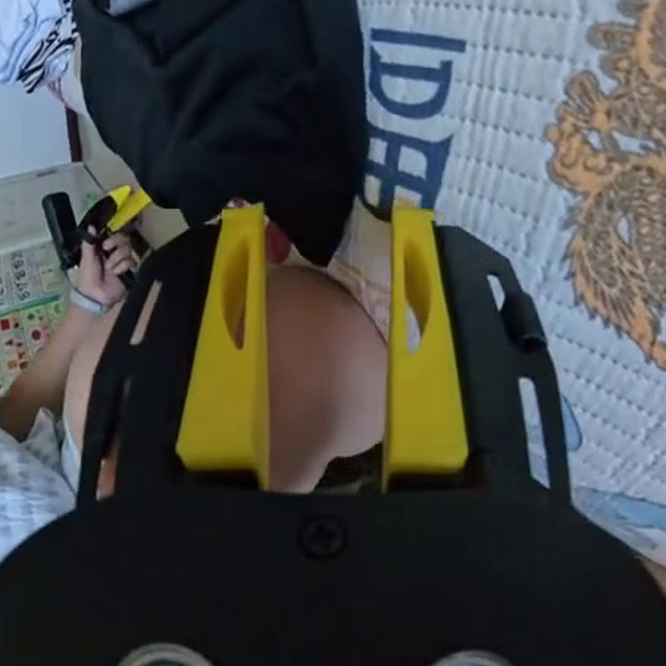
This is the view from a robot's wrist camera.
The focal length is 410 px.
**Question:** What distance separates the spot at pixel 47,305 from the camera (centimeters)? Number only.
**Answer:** 155

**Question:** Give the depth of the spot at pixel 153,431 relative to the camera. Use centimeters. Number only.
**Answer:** 7

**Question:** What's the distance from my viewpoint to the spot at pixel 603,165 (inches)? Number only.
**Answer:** 4

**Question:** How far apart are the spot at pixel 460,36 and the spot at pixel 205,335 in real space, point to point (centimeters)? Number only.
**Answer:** 12

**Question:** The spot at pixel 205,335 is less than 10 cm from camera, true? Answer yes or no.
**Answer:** yes

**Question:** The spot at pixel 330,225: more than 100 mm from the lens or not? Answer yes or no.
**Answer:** yes

